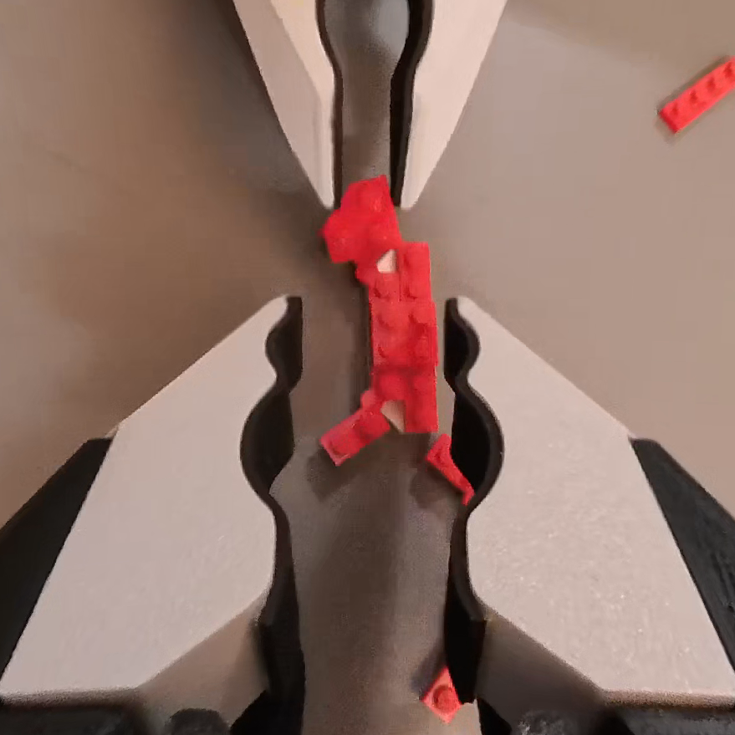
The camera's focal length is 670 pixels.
the surface at (170,172) or the surface at (507,707) in front	surface at (507,707)
camera range to the surface at (192,339) (mm)	163
true distance the surface at (507,707) to the surface at (528,235) (mm)	135
d(the surface at (192,339), the surface at (135,259)) (mm)	24
the surface at (479,116) vs the surface at (249,505) closest	surface at (249,505)
the surface at (135,259) depth value (mm)	164
lens-to-surface at (528,235) distance (mm)	184
